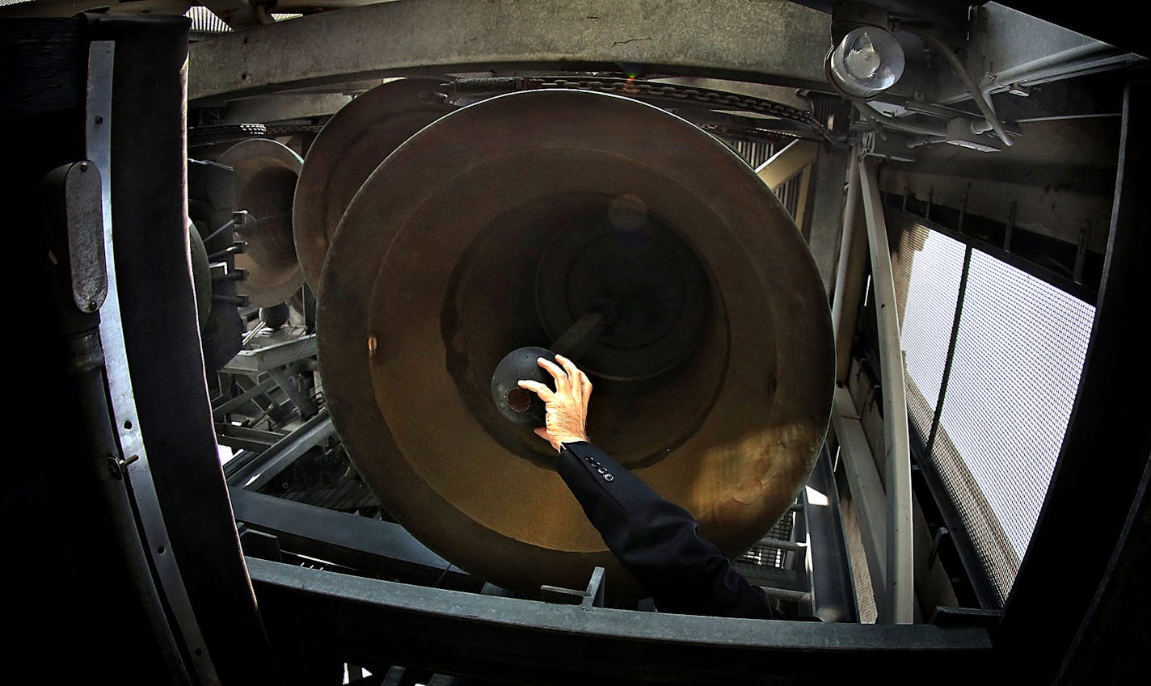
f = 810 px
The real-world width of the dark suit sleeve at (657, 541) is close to 0.15 metres.
